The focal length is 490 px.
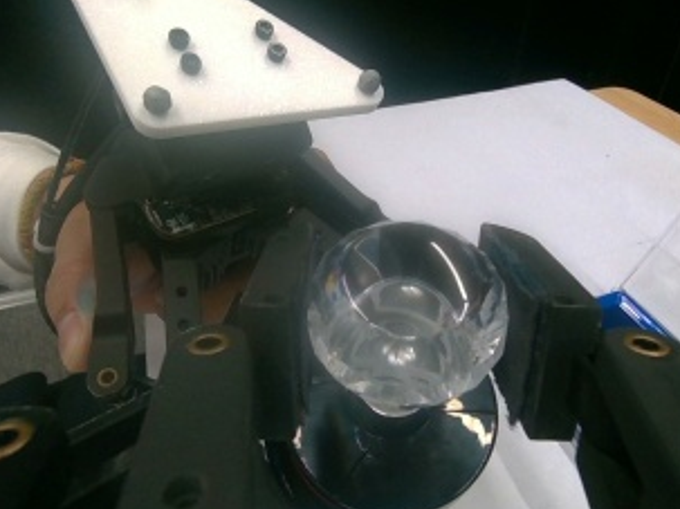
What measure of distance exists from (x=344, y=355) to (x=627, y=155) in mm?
461

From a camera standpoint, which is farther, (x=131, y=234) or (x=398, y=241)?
(x=131, y=234)

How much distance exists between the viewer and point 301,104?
112 mm

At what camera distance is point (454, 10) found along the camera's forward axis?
3.854ft

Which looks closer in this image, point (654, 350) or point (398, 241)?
point (654, 350)

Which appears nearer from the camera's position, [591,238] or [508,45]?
[591,238]

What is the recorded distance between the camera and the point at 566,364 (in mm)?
76

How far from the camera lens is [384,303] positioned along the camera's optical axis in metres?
0.087

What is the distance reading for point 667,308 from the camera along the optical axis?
0.301 m

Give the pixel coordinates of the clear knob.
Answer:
(405, 308)

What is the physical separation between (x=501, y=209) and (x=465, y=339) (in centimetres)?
32.3

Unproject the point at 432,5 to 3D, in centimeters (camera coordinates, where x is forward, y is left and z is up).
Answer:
(114.0, -21.9, 59.1)

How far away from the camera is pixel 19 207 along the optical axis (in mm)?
239

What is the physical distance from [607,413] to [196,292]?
0.360 ft

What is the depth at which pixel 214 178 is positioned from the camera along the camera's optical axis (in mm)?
142

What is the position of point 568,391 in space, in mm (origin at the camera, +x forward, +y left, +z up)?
(77, -37, -22)

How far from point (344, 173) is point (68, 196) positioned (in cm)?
26.2

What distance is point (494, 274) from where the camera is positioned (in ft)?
0.293
